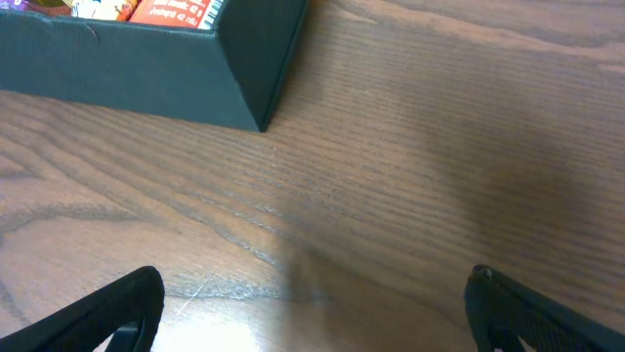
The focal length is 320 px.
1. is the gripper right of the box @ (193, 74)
Yes.
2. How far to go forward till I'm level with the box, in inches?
3.4 inches.
